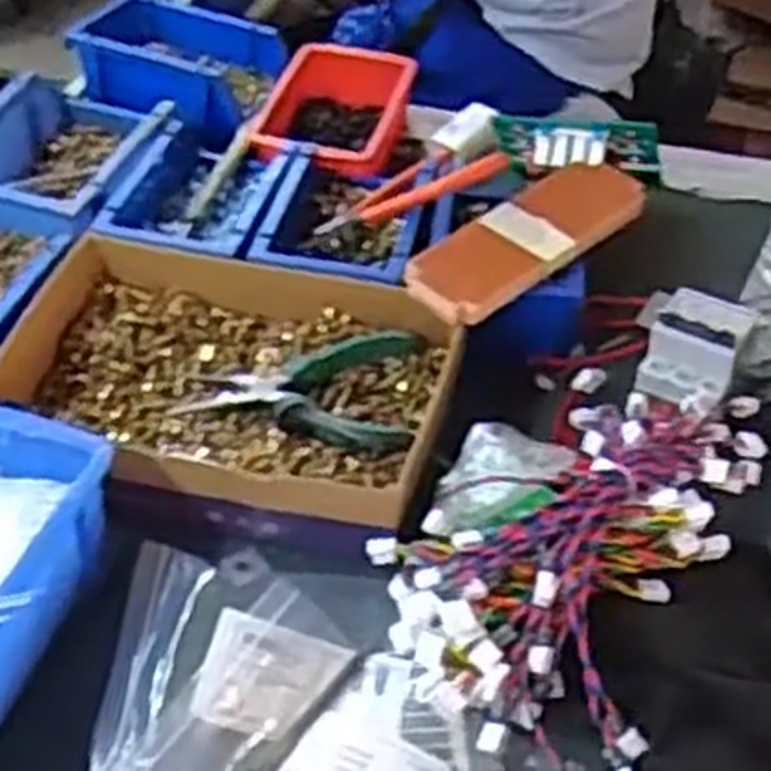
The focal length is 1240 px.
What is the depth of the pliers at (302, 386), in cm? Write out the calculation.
Opposite edges: (174, 407), (414, 436)
Actual size parallel to the image plane: about 14.8 cm
Size in pixels = sqrt((414 - 174)^2 + (436 - 407)^2) = 242 px
Distance = focal length * actual size / size in pixels = 1240 * 14.8 / 242 = 75.8 cm
